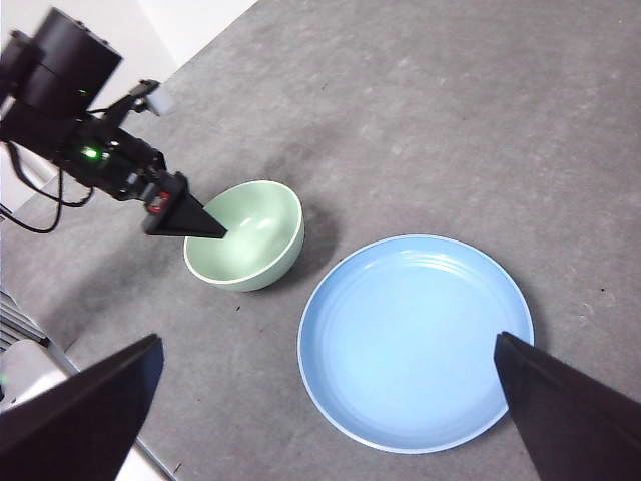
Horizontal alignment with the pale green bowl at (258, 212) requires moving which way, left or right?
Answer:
Left.
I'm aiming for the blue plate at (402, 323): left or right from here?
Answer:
Right.
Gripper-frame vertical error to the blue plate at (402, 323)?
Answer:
5.9in down.
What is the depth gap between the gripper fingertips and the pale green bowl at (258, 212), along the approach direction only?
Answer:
Approx. 16.2in.
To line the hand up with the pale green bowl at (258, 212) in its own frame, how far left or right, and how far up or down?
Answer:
3.3in to the left and 3.7in down.
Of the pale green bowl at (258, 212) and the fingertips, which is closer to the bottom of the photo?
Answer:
The fingertips.
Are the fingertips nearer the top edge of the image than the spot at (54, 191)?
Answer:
No.
